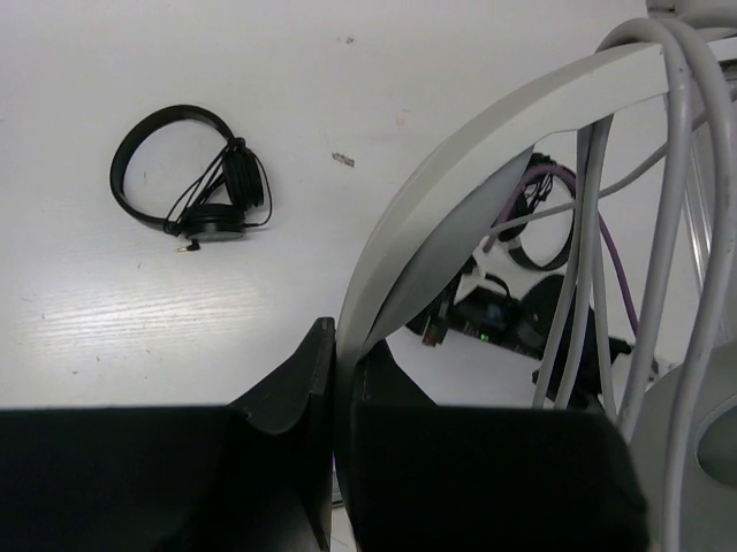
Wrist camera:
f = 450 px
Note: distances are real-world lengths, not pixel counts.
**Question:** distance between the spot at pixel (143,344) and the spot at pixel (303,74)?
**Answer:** Approximately 39 cm.

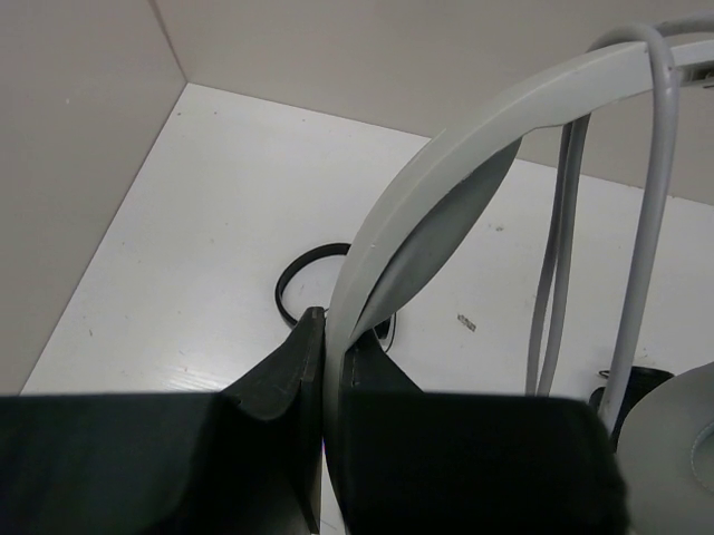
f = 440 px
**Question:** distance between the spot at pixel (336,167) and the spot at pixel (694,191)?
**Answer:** Approximately 59 cm.

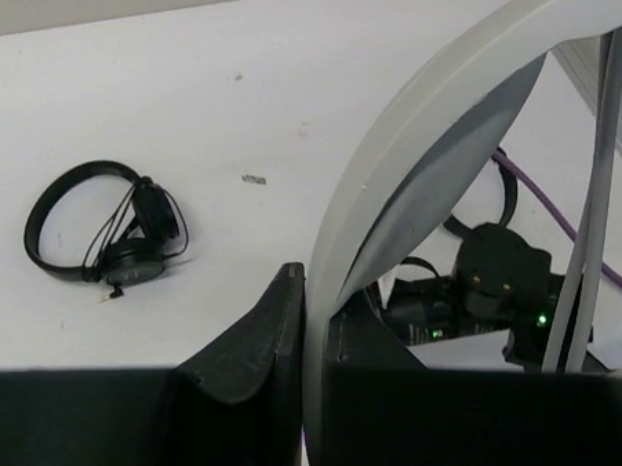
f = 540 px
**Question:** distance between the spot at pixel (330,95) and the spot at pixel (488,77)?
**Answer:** Approximately 72 cm.

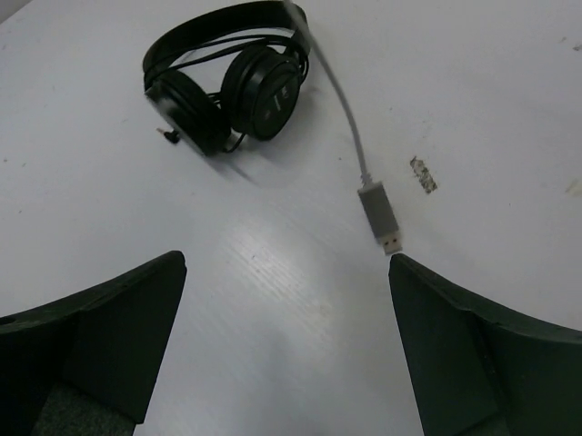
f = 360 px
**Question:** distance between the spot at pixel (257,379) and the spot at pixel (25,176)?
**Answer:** Approximately 30 cm.

